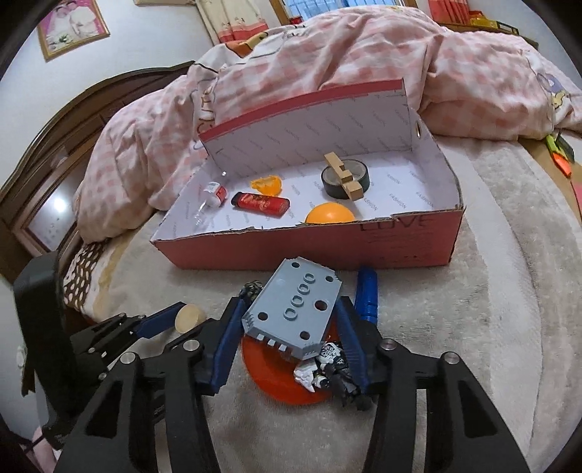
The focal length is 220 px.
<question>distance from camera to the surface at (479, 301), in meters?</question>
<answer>0.104 meters.</answer>
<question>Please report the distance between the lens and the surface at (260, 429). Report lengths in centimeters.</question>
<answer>10.8 centimeters.</answer>
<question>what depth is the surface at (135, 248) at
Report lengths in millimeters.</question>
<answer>310 millimeters.</answer>
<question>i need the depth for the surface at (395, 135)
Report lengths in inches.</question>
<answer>8.6 inches.</answer>
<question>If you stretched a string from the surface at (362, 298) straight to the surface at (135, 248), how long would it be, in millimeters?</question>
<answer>357 millimeters.</answer>
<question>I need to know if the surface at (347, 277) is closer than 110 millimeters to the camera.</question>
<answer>No.</answer>
